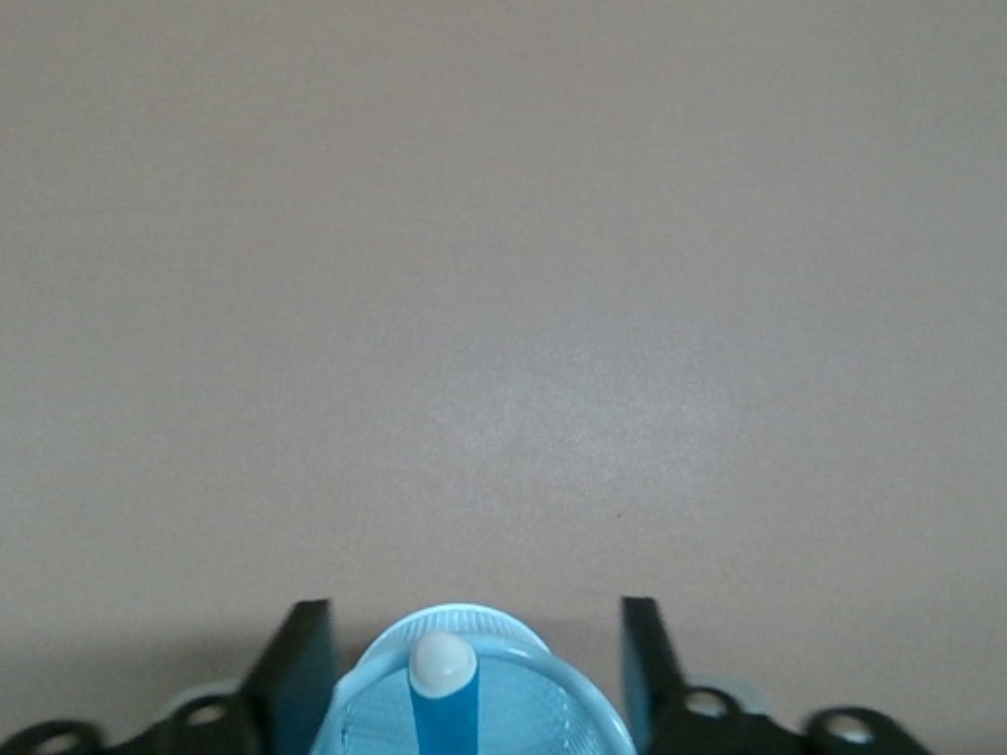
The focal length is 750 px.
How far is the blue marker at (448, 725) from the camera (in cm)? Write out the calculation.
Real span ~ 1.5 cm
Endpoints: (416, 725), (478, 725)
Span in the image = 478 - 416 = 62 px
Depth = focal length * real span / span in the image = 750 * 1.5 / 62 = 18.1 cm
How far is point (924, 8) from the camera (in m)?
0.34
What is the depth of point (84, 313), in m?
0.28
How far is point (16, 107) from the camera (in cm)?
29.5
